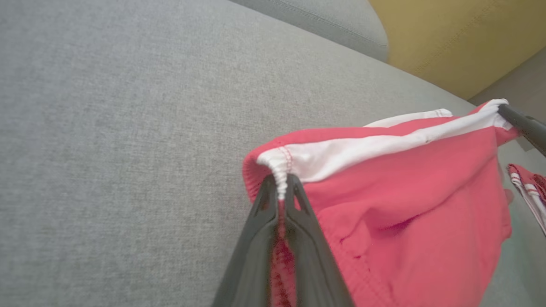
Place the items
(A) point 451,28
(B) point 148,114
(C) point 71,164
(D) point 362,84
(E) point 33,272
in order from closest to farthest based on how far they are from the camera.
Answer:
1. (E) point 33,272
2. (C) point 71,164
3. (B) point 148,114
4. (D) point 362,84
5. (A) point 451,28

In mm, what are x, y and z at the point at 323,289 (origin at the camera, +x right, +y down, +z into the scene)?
(13, 34, 55)

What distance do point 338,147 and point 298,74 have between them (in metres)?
0.120

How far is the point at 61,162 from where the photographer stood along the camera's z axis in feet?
0.367

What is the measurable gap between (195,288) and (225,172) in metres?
0.063

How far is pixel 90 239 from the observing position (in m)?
0.100

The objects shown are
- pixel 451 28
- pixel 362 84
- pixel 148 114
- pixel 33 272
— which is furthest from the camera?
pixel 451 28

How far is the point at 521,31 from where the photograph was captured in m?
0.477

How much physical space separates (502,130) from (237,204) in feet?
0.907

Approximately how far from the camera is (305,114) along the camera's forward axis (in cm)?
19.8

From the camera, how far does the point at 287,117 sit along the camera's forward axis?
18.8 centimetres

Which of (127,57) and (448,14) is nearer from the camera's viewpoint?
(127,57)

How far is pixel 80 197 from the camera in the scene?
10.7 cm

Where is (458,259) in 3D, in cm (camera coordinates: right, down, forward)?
(12.1, 6.9, 13.8)

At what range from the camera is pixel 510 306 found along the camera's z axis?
190 millimetres

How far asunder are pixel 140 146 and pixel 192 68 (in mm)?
79

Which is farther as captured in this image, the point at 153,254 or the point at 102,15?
the point at 102,15

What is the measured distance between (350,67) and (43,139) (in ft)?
0.981

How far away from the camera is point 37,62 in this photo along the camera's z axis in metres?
0.134

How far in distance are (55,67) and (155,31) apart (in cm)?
7.7

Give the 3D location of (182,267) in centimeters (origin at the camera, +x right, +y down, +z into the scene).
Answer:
(-4.4, 5.5, 10.8)

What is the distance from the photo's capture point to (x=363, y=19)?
533mm

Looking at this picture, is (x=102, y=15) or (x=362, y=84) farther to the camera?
(x=362, y=84)
